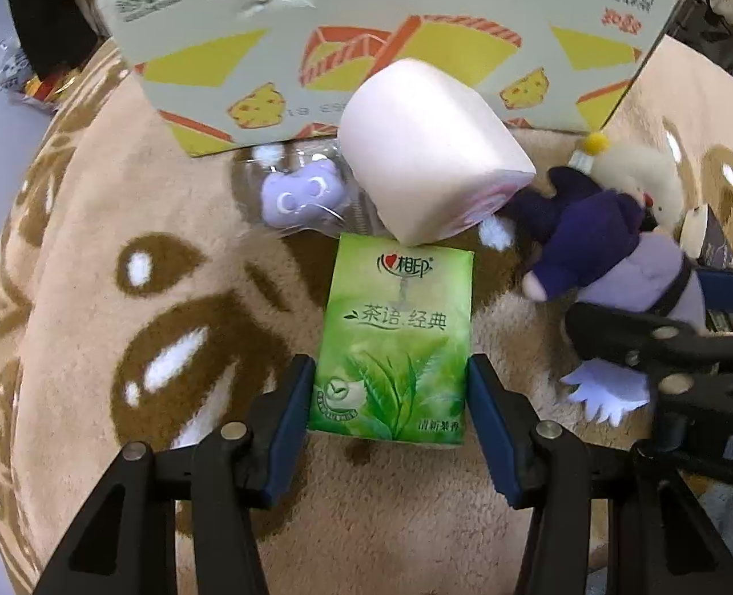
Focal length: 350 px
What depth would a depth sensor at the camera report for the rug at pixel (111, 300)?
15.2 cm
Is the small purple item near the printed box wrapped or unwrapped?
It is wrapped in clear plastic.
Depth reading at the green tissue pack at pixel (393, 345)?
10.9 cm
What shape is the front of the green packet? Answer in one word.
Rectangular
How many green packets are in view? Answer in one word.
One
